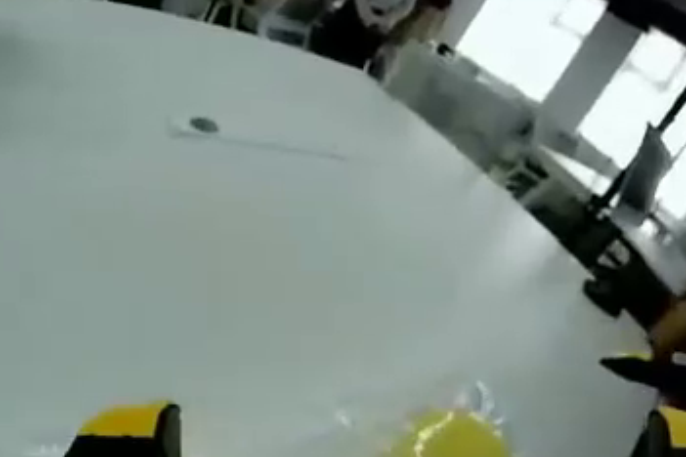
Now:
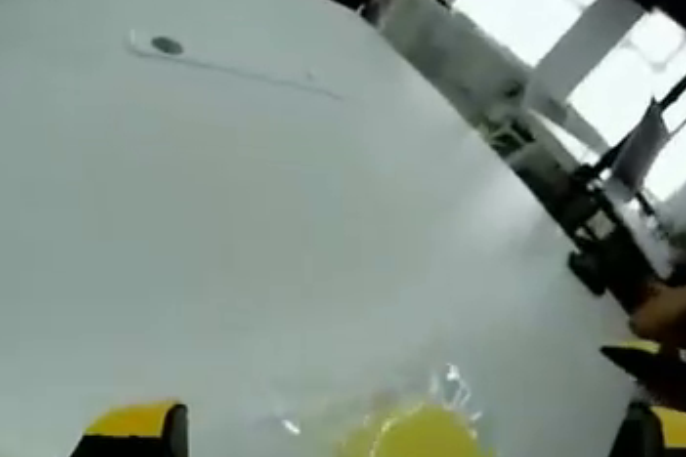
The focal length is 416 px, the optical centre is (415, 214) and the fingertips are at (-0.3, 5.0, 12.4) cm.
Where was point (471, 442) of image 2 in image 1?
[497, 440]
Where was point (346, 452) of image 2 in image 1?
out of view
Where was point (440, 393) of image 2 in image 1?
[469, 404]
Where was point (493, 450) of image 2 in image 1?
[516, 447]
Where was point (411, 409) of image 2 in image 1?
[445, 416]
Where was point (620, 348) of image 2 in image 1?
[617, 358]
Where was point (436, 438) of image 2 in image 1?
[466, 435]
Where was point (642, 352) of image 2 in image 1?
[636, 360]
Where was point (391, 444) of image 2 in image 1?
[432, 441]
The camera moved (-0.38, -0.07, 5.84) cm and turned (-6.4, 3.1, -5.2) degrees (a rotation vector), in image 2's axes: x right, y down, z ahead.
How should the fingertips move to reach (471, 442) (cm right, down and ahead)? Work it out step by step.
In image 1: (497, 440)
Lens distortion: too large to triangulate
Depth ≈ 20.9 cm
Right of the camera ≈ 3.2 cm
Down from the camera ≈ 12.9 cm
From the fingertips = (right, down, depth) − fingertips = (3.2, 12.9, 20.9) − (-0.3, 5.0, 12.4) = (3.5, 7.9, 8.5) cm
Between the fingers? no
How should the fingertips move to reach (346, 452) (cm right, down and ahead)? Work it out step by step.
In image 1: out of view, so can't triangulate
Depth ≈ 18.8 cm
Right of the camera ≈ -3.5 cm
Down from the camera ≈ 12.3 cm
From the fingertips = (right, down, depth) − fingertips = (-3.5, 12.3, 18.8) − (-0.3, 5.0, 12.4) = (-3.2, 7.3, 6.4) cm
Between the fingers? no
